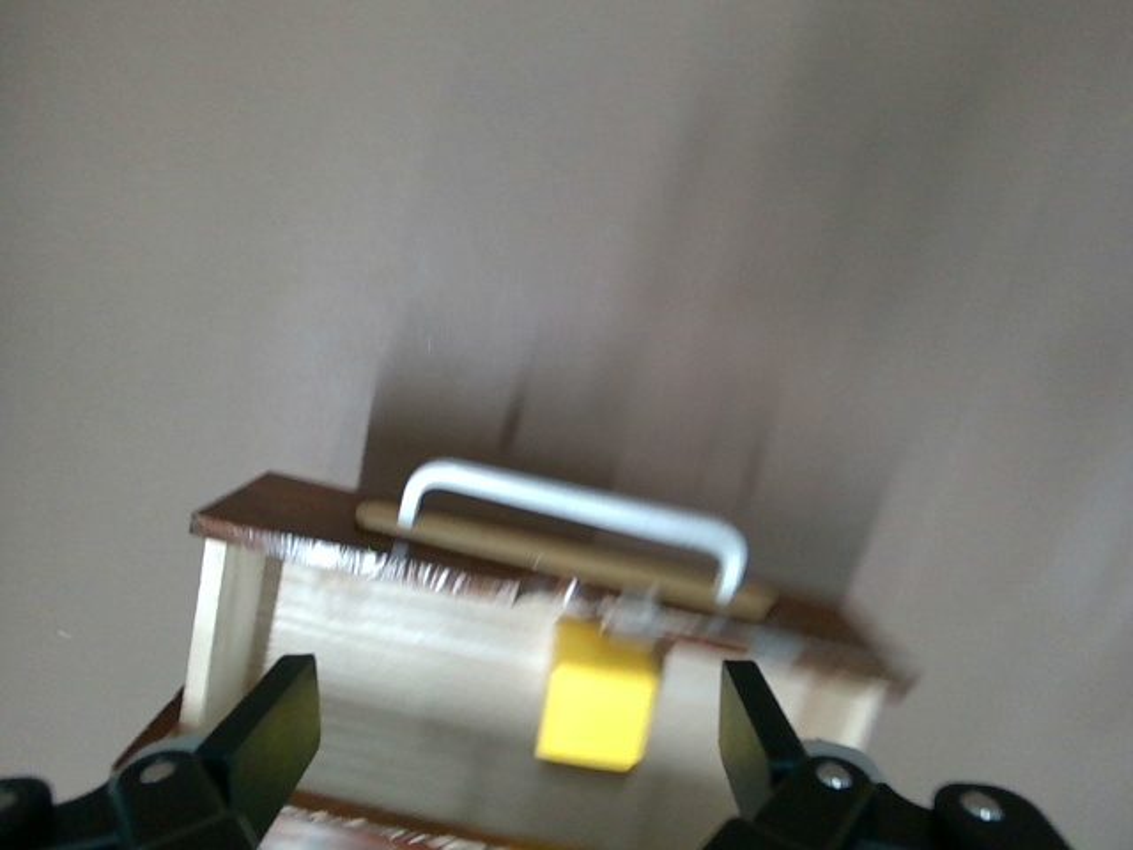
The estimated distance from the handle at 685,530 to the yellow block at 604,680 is nine centimetres.
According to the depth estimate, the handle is thirty-three centimetres from the camera.
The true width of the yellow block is five centimetres.
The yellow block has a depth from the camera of thirty-four centimetres.
